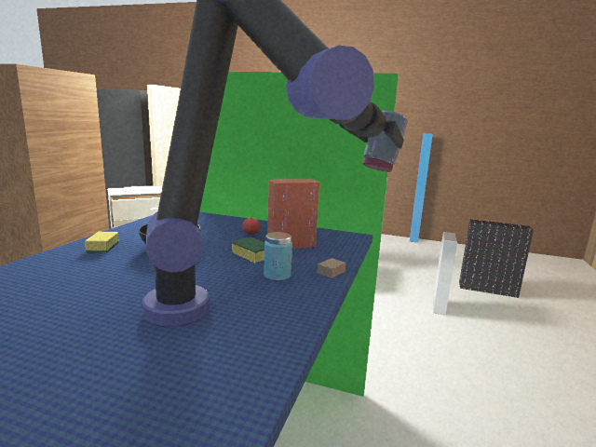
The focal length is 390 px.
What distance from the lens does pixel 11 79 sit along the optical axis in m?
1.641

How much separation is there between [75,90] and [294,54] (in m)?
1.748

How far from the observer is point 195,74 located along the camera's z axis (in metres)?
0.676

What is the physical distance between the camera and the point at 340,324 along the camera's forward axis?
179.3 centimetres

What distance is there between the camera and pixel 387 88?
58.26 inches

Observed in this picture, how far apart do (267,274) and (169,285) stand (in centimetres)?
28.6

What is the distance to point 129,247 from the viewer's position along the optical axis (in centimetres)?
118.0

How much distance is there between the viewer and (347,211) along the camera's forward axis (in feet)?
5.412

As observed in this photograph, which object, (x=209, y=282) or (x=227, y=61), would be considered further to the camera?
(x=209, y=282)

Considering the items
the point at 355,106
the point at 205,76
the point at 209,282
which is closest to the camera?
the point at 355,106

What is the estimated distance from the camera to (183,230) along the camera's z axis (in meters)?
0.721

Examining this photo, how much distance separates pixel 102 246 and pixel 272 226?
49.7 cm

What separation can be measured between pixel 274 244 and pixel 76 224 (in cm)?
150.9

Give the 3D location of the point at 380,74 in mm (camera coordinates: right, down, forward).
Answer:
(316, -570, 1477)

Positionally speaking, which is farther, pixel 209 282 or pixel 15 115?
pixel 15 115

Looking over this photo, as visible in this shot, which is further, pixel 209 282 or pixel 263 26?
pixel 209 282

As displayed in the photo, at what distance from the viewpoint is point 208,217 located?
61.10 inches

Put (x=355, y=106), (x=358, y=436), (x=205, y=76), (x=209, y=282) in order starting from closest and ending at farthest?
1. (x=355, y=106)
2. (x=205, y=76)
3. (x=209, y=282)
4. (x=358, y=436)

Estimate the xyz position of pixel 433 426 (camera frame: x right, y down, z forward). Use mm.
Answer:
(593, 890, 1684)

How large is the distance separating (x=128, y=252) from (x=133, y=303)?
33.5cm

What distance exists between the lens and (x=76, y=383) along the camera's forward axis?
592 mm

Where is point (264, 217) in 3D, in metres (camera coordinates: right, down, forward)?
(-0.157, -0.028, 1.783)

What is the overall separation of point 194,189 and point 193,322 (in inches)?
10.60
